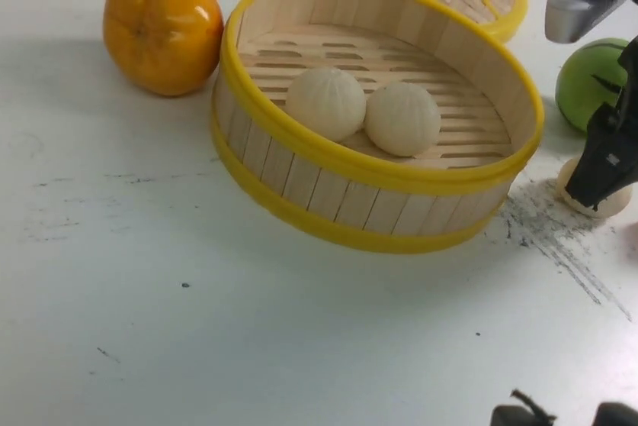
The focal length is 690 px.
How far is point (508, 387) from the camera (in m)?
0.402
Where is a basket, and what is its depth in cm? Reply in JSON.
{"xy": [381, 203], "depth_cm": 40.5}
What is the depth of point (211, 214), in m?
0.429
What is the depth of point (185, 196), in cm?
43.3
